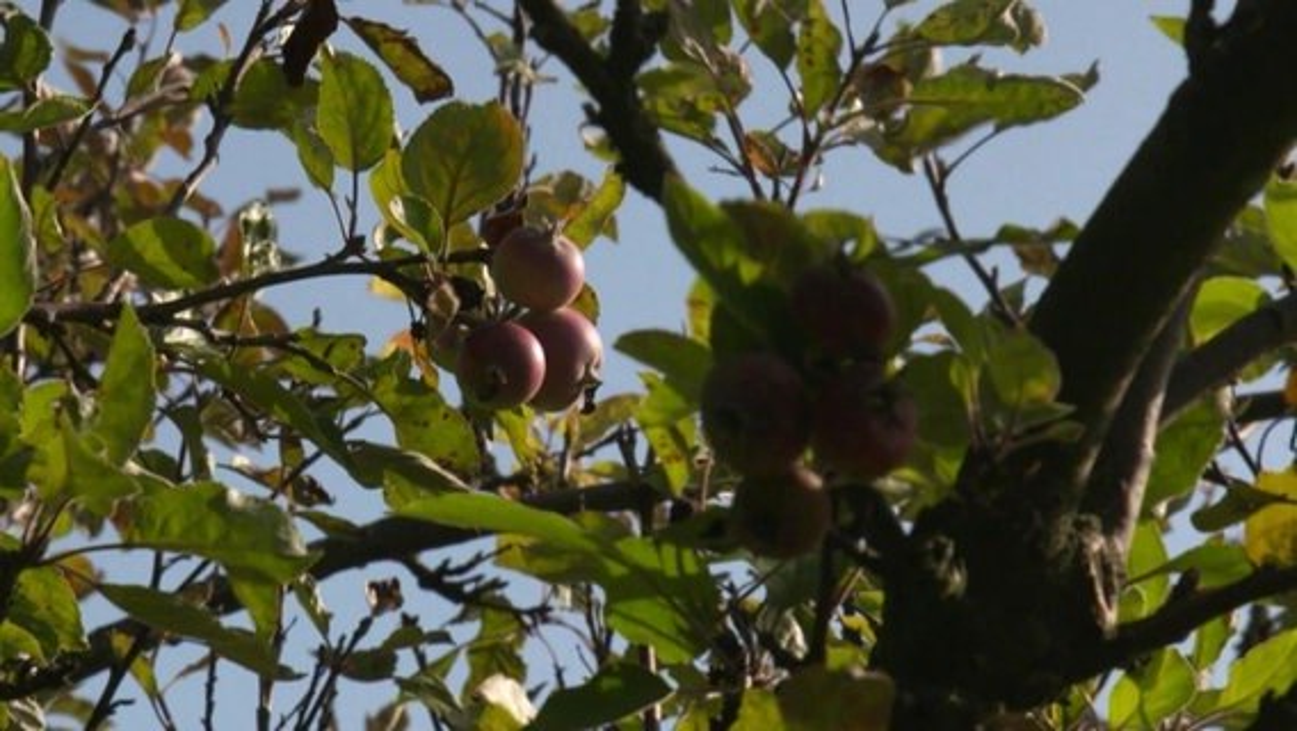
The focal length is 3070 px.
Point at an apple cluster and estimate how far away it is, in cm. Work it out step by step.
Pixel: (809, 412)
Edges: (754, 551), (864, 270)
Apparent size = sqrt((864 - 754)^2 + (551 - 270)^2) = 302 px
Real size ≈ 11.3 cm
Depth = focal length * real size / apparent size = 3070 * 11.3 / 302 = 114.9 cm
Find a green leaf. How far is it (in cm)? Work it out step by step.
Pixel: (971, 108)
Edges: (871, 142), (1076, 85)
Apparent size = sqrt((1076 - 871)^2 + (142 - 85)^2) = 213 px
Real size ≈ 11.3 cm
Depth = focal length * real size / apparent size = 3070 * 11.3 / 213 = 162.9 cm
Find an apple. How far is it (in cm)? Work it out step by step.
Pixel: (756, 412)
Edges: (740, 355), (775, 471)
Apparent size = sqrt((775 - 740)^2 + (471 - 355)^2) = 121 px
Real size ≈ 4.5 cm
Depth = focal length * real size / apparent size = 3070 * 4.5 / 121 = 114.2 cm
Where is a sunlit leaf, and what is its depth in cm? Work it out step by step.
Pixel: (197, 627)
Edges: (101, 585), (293, 675)
Apparent size = sqrt((293 - 101)^2 + (675 - 585)^2) = 212 px
Real size ≈ 10.2 cm
Depth = focal length * real size / apparent size = 3070 * 10.2 / 212 = 147.7 cm
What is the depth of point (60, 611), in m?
1.606
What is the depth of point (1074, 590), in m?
1.274
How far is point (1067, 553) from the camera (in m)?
1.281
